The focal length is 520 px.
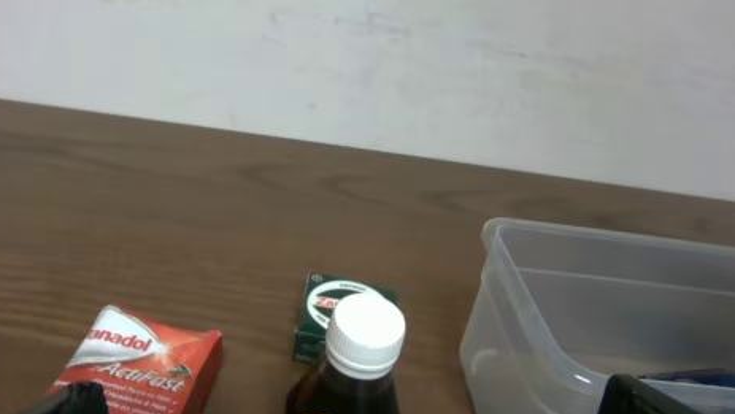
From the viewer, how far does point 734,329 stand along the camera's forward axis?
359 millimetres

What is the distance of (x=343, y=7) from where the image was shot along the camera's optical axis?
520mm

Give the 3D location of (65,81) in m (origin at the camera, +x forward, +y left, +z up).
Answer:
(0.535, 0.322, 0.134)

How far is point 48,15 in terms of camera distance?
1.641 feet

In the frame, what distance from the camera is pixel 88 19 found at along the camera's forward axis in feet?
1.659

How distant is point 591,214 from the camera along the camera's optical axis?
0.579 m

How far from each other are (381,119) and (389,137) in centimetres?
2.4

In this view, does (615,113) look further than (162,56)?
Yes

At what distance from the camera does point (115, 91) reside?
0.544m

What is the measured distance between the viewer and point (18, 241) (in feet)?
1.184

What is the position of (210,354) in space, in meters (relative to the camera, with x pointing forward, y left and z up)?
(0.267, 0.084, -0.078)

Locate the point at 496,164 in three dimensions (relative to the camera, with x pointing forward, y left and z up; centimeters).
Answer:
(62.3, -15.2, 5.1)

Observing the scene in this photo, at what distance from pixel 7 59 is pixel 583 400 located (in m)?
0.603

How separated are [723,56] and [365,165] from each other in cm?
40.5

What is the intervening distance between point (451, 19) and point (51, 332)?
17.75 inches

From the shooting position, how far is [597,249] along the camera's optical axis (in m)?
0.322

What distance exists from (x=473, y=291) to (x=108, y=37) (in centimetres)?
43.6

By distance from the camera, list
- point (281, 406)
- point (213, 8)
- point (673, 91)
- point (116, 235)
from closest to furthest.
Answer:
point (281, 406) → point (116, 235) → point (213, 8) → point (673, 91)

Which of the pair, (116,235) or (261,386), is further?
(116,235)

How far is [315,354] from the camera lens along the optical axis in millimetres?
316

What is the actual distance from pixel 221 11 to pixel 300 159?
0.555 feet

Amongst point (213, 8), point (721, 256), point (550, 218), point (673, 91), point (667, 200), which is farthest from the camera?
point (667, 200)
